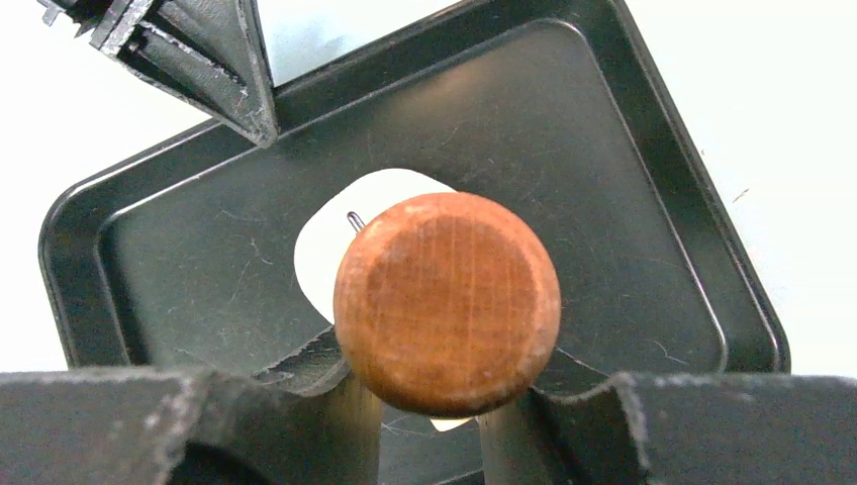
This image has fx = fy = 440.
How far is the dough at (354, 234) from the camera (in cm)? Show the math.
Actual span: about 9.1 cm
Edges: (303, 291), (412, 171)
Apparent span = sqrt((412 - 303)^2 + (291 - 171)^2) = 162 px
Distance = focal length * actual span / apparent span = 440 * 9.1 / 162 = 24.7 cm
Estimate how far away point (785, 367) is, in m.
0.186
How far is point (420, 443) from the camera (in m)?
0.230
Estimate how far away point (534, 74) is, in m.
0.236
